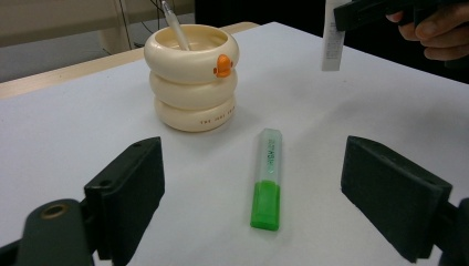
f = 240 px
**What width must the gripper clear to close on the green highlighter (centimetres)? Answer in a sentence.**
The green highlighter is roughly 2.4 centimeters across.

